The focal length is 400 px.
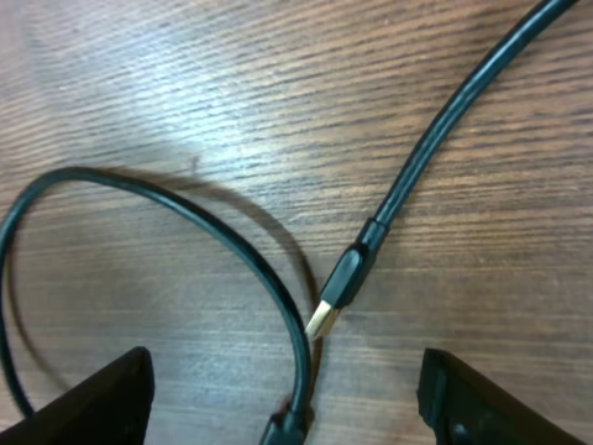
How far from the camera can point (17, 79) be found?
0.551 ft

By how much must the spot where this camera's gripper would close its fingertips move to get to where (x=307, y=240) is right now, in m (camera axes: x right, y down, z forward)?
(0.005, -0.028, 0.042)

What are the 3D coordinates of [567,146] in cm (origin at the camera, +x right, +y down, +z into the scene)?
(7.1, -2.0, 10.4)

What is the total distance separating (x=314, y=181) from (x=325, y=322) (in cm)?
4.8

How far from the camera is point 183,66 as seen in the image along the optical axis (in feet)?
0.455

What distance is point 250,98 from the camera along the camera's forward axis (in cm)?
13.3

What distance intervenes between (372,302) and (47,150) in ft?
0.491

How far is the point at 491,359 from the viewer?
12.4 centimetres

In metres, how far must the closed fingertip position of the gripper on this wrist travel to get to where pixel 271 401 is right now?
0.073

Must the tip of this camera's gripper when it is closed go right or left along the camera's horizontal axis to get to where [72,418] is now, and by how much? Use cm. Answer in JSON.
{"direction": "left", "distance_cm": 3.3}

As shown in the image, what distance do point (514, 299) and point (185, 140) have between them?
0.120m

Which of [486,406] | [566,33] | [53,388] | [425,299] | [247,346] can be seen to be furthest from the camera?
[53,388]

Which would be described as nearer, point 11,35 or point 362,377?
point 362,377

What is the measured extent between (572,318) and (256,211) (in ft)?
0.332

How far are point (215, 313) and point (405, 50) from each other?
0.114 m

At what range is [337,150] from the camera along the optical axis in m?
0.126

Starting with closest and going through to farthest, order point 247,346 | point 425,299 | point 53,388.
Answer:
point 425,299 < point 247,346 < point 53,388

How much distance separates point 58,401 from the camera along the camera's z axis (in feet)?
0.217

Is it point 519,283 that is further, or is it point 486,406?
point 519,283

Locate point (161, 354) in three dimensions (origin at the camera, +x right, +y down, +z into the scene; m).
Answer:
(-0.059, 0.057, 0.173)

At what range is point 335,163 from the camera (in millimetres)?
127

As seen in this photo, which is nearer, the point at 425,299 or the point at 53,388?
the point at 425,299

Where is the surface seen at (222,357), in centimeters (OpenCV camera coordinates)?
(-3.0, 5.5, 16.2)

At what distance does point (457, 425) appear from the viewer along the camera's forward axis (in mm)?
79

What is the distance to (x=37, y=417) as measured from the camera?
0.061 meters

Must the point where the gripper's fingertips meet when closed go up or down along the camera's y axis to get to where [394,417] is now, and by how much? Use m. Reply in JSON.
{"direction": "down", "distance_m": 0.034}
